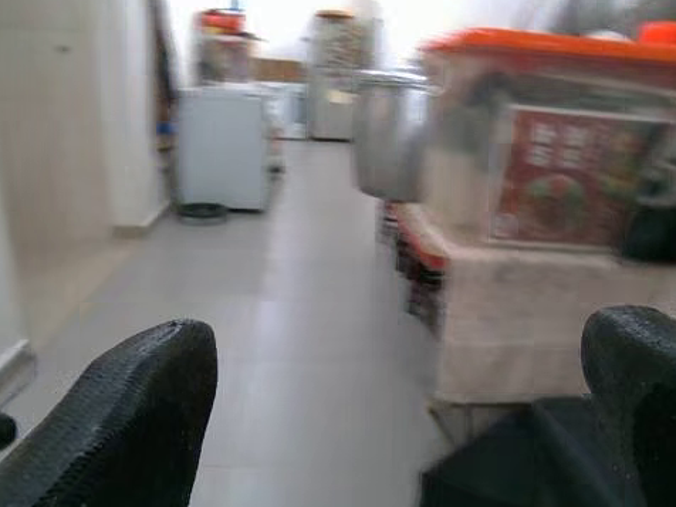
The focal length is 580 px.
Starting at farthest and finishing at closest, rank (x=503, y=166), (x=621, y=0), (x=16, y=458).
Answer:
(x=621, y=0) → (x=503, y=166) → (x=16, y=458)

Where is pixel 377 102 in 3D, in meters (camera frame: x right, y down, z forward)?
(0.070, -0.267, 1.039)

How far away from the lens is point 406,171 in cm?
98.7

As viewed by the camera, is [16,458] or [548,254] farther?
[548,254]

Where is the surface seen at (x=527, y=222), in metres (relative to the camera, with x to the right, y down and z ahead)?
(0.245, -0.040, 0.742)

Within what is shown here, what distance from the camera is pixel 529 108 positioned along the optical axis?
696mm

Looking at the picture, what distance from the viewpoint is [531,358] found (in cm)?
76.2

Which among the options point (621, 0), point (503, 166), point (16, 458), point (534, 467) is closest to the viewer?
point (16, 458)

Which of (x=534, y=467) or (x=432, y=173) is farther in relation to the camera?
(x=432, y=173)

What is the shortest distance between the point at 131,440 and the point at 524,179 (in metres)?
0.71

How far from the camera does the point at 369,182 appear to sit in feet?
3.45

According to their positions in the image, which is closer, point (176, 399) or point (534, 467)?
point (176, 399)

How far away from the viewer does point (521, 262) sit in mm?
721

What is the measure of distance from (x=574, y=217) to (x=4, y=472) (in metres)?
0.76

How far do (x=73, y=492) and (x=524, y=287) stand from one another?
2.397 ft

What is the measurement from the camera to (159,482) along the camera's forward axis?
0.243 feet

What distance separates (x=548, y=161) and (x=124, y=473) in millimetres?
723

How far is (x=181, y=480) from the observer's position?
0.08 m

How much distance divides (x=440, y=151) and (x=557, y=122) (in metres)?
0.17

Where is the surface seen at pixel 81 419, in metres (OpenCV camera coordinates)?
(-0.030, 0.019, 0.067)

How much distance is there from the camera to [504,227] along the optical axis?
744 mm

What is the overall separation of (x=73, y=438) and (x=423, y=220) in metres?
0.79

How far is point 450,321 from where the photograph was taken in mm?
749
